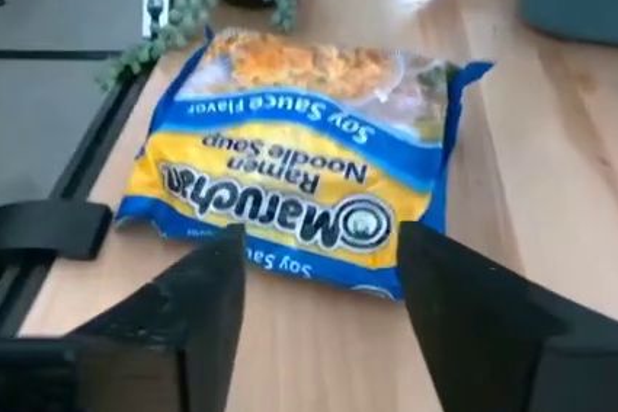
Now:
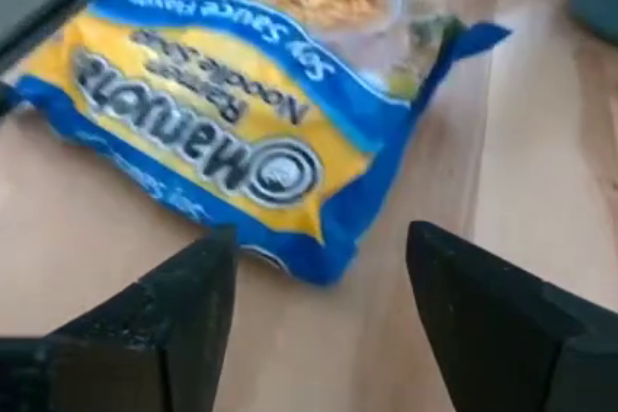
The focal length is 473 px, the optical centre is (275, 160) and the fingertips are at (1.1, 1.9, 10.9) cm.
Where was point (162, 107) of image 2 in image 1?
[253, 195]
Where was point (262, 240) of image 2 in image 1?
[366, 279]
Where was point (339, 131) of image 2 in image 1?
[396, 180]
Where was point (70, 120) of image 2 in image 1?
[177, 223]
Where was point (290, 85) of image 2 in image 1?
[345, 152]
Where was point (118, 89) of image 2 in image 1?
[212, 189]
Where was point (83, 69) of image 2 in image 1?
[176, 179]
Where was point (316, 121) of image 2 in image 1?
[375, 176]
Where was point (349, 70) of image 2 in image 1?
[385, 128]
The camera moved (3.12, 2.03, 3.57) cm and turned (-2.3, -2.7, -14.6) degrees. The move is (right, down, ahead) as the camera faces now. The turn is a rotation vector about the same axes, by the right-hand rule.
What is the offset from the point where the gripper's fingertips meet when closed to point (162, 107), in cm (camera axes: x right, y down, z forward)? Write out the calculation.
In image 1: (253, 195)
Lens distortion: small
Without the rotation = (253, 195) rotated by (2.3, 2.7, 14.6) degrees = (269, 172)
Parallax in x = 269 − 162 = 107 px
Pixels from centre = 269 − 275 = -6 px
Depth = (focal length × move right − pixels from centre × move ahead) ÷ parallax = (473 × 3.12 − (-6) × 3.57) ÷ 107 = (1475.76 − (-21.42)) ÷ 107 = 1497.18 ÷ 107 = 14.0 cm
Right of the camera = (x − centre x) × depth ÷ focal length = (162 − 275) × 14.0 ÷ 473 = -3.3 cm
Down from the camera = (y − centre y) × depth ÷ focal length = (107 − 160) × 14.0 ÷ 473 = -1.6 cm
Offset = (right, down, depth) − fingertips = (-3.3, -1.6, 14.0) − (1.1, 1.9, 10.9) = (-4.4, -3.5, 3.1) cm
Between the fingers? no
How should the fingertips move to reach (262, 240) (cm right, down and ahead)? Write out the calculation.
In image 1: (366, 279)
Lens distortion: small
Without the rotation = (366, 279) rotated by (2.3, 2.7, 14.6) degrees = (357, 282)
Parallax in x = 357 − 262 = 95 px
Pixels from centre = 357 − 275 = 82 px
Depth = (focal length × move right − pixels from centre × move ahead) ÷ parallax = (473 × 3.12 − 82 × 3.57) ÷ 95 = (1475.76 − 292.74) ÷ 95 = 1183.02 ÷ 95 = 12.5 cm
Right of the camera = (x − centre x) × depth ÷ focal length = (262 − 275) × 12.5 ÷ 473 = -0.3 cm
Down from the camera = (y − centre y) × depth ÷ focal length = (240 − 160) × 12.5 ÷ 473 = 2.1 cm
Offset = (right, down, depth) − fingertips = (-0.3, 2.1, 12.5) − (1.1, 1.9, 10.9) = (-1.4, 0.2, 1.6) cm
Between the fingers? maybe
